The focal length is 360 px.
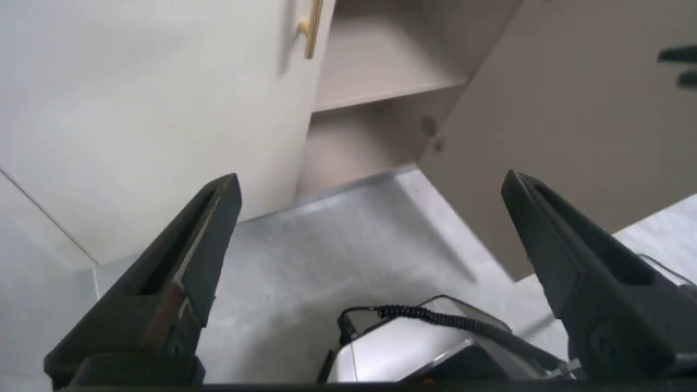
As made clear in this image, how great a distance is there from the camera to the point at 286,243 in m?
0.898

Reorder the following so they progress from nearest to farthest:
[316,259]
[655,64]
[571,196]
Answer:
[655,64], [571,196], [316,259]

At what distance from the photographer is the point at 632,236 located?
3.978 ft

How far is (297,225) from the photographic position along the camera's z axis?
929 millimetres

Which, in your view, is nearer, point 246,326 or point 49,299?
point 49,299

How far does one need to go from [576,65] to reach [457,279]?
0.622 metres

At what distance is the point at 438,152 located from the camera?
36.39 inches

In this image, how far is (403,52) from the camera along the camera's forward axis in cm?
69.4

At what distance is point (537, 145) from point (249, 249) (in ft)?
2.189

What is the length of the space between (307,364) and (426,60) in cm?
69.0

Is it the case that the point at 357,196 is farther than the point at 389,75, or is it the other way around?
the point at 357,196

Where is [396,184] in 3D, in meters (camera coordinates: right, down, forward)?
(0.149, -0.045, 1.091)

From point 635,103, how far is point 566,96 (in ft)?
0.329

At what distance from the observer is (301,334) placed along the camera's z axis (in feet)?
2.650

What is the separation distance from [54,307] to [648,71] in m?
0.936

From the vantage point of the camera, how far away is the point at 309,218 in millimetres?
947

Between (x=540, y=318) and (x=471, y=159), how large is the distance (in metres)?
0.569

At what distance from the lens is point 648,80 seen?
517mm

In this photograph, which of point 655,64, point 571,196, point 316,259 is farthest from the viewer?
point 316,259

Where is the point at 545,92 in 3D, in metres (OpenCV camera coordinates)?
(0.356, -0.194, 0.642)

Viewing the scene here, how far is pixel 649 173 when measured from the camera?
0.557m

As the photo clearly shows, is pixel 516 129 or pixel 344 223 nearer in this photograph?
pixel 516 129

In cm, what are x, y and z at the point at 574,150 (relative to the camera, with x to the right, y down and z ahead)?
(40.7, -8.7, 63.7)
